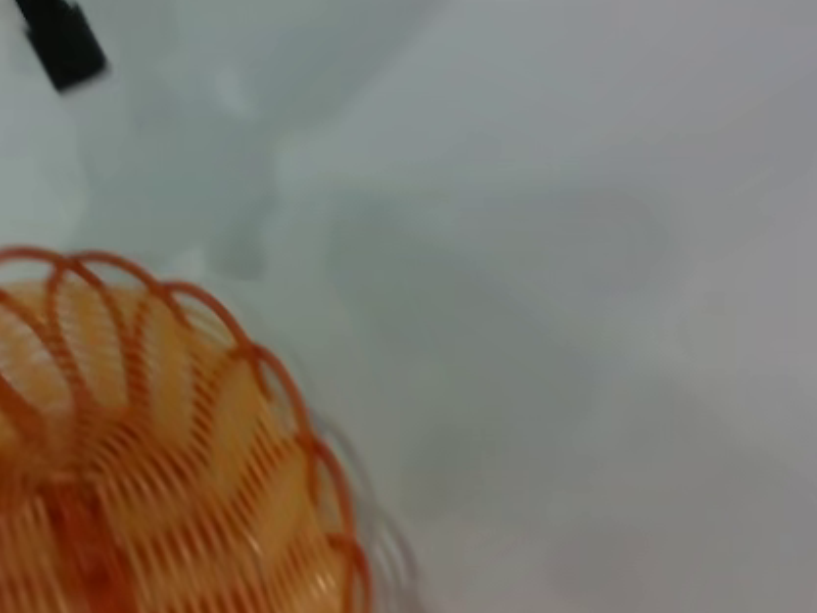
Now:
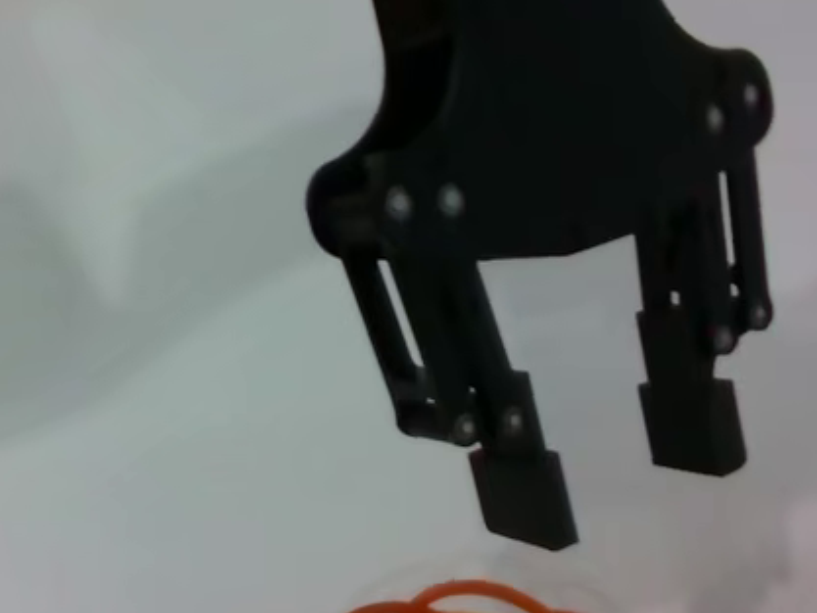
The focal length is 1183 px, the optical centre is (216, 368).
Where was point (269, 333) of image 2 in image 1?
out of view
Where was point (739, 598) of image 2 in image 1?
[266, 237]
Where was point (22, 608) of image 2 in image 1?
out of view
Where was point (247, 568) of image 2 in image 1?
out of view
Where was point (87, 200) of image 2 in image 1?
out of view
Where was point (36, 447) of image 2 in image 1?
out of view
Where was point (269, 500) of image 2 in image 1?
out of view
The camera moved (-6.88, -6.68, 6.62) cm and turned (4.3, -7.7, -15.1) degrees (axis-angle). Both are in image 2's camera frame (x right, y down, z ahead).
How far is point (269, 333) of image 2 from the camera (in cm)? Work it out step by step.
Match in image 1: out of view, so can't triangulate
Depth by eye ~ 41.5 cm
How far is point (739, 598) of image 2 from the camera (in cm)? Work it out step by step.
Match in image 1: (266, 237)
Lens distortion: small
Without the rotation = (266, 237) rotated by (-4.3, 7.7, 15.1) degrees = (446, 363)
Shift in x = 446 - 739 = -293 px
Pixels from centre = 446 - 216 = 230 px
Depth = (focal length * move right - pixels from centre * move ahead) / shift = (1183 * (-6.88) - 230 * 6.62) / (-293) = (-8139.04 - 1522.6) / (-293) = -9661.64 / (-293) = 33.0 cm
